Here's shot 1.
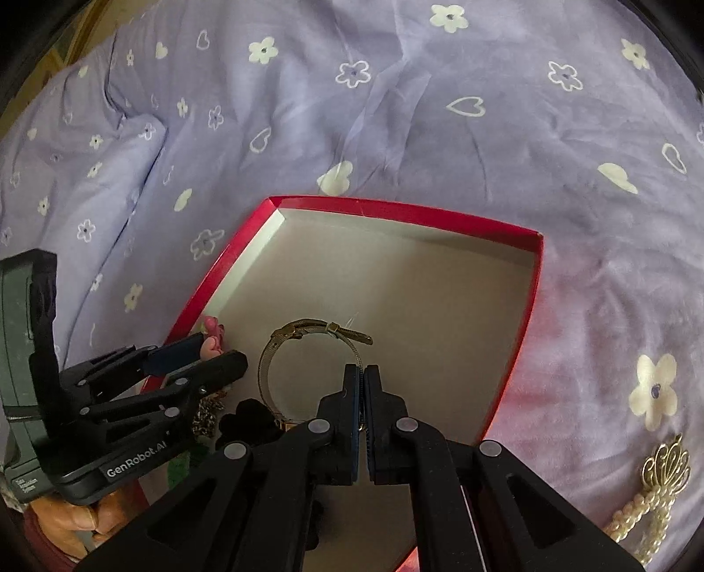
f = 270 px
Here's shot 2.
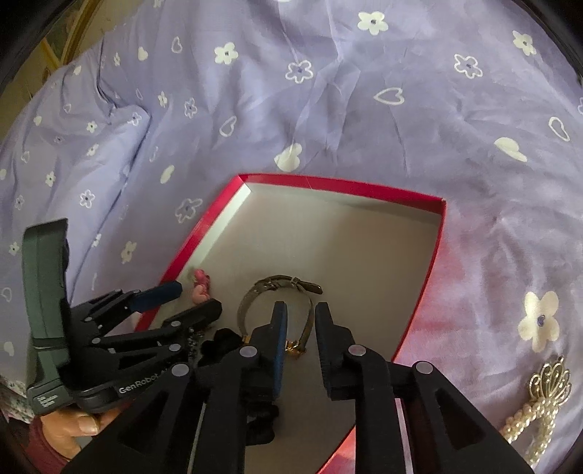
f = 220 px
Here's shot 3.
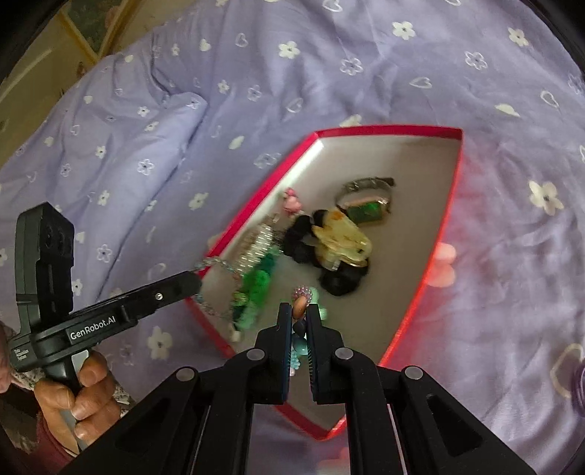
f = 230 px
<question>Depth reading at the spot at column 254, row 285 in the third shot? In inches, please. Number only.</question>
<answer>7.7</answer>
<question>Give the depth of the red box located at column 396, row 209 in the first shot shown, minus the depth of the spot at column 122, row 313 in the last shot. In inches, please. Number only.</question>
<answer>2.2</answer>
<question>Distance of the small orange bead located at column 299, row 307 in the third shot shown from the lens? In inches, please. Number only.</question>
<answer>4.7</answer>
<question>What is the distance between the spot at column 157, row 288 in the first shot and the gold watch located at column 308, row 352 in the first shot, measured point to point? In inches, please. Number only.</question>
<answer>8.6</answer>
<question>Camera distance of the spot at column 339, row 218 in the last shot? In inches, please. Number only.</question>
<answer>6.3</answer>
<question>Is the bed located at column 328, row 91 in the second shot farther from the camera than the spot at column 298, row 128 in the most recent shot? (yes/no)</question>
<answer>No.</answer>
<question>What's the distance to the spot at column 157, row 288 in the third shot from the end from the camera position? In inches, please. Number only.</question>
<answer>9.5</answer>
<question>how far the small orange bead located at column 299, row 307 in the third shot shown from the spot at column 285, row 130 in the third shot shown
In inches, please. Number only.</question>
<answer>13.6</answer>
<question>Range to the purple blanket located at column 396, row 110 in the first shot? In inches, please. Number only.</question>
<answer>8.5</answer>
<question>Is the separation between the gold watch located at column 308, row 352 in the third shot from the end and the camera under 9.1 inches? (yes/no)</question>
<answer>Yes.</answer>
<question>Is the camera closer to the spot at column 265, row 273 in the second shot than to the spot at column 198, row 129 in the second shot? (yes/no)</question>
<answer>Yes.</answer>
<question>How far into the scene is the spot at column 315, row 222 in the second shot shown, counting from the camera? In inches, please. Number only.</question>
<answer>7.2</answer>
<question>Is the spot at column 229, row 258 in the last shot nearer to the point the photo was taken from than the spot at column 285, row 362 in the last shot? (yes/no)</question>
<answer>No.</answer>
